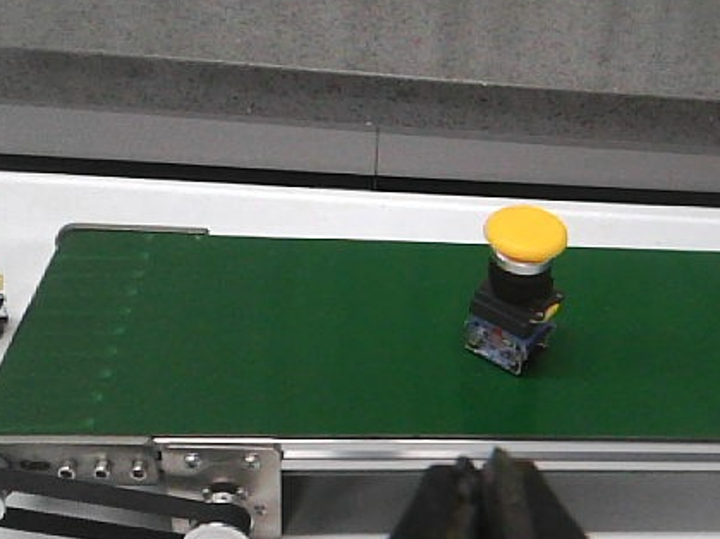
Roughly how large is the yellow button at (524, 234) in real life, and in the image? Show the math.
True size ≈ 3.6 cm
Opposite edges: (485, 234), (566, 234)
Size in pixels = 566 - 485 = 81 px
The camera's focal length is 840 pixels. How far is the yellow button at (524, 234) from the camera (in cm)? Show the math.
Distance = focal length * true size / size in pixels = 840 * 3.6 / 81 = 37.3 cm
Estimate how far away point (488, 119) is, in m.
0.61
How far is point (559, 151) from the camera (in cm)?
64.2
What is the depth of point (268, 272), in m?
0.45
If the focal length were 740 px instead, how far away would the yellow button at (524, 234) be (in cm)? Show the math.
Distance = focal length * true size / size in pixels = 740 * 3.6 / 81 = 32.9 cm
